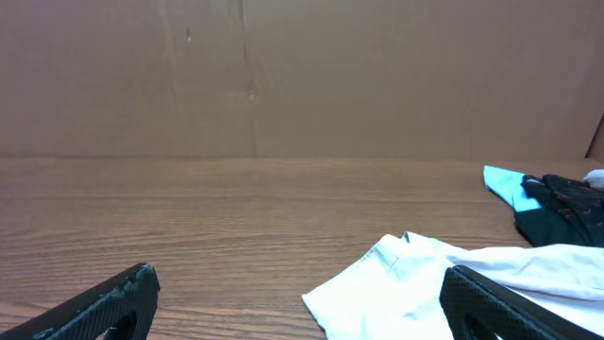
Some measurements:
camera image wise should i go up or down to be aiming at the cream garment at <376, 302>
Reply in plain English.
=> In the wrist camera image, pointing straight at the cream garment at <376, 302> requires the gripper to move down.
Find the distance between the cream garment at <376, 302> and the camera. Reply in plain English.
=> Relative to the camera, the cream garment at <376, 302> sits at a depth of 11.8 inches.
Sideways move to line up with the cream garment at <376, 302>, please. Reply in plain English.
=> The sideways correction needed to align the end effector with the cream garment at <376, 302> is 2.9 inches to the right.
